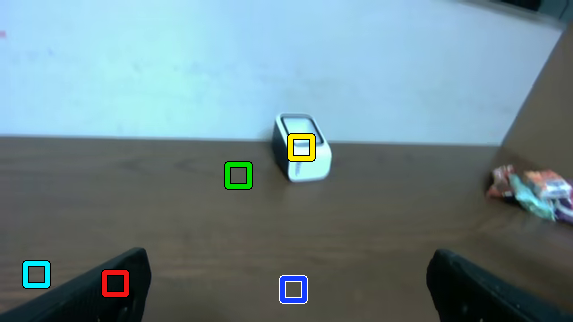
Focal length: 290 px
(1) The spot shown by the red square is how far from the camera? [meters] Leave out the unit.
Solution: 0.078
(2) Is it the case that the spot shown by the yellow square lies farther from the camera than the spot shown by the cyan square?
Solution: yes
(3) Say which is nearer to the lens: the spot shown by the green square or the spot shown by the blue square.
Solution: spot shown by the blue square
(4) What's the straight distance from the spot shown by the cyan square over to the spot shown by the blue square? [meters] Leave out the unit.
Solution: 0.270
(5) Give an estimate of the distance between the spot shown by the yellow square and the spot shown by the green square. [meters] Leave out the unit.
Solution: 0.122
